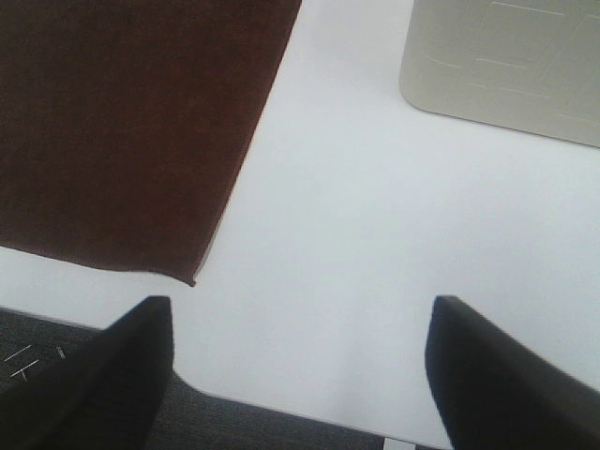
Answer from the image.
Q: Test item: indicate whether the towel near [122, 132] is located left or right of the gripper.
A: left
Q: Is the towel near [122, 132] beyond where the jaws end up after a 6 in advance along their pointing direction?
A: yep
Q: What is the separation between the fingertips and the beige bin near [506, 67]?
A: about 29.9 cm
